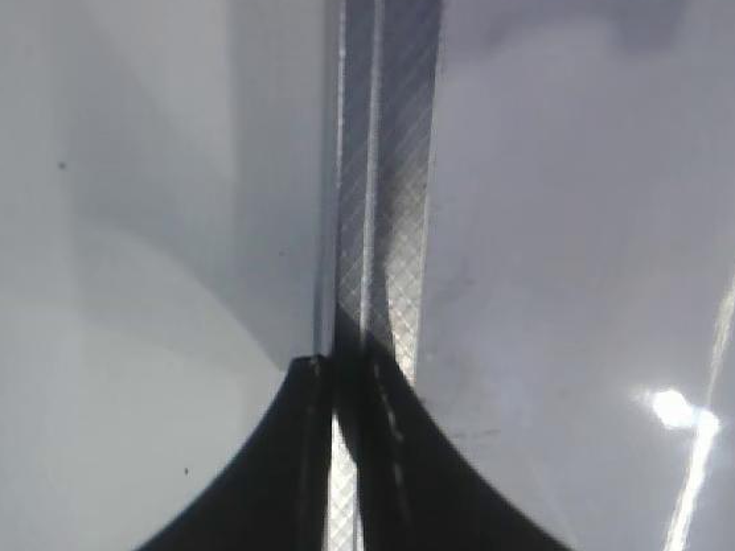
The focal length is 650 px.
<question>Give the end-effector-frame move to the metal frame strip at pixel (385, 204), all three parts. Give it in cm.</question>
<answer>right by 0.8 cm, up by 3.4 cm and forward by 1.5 cm</answer>
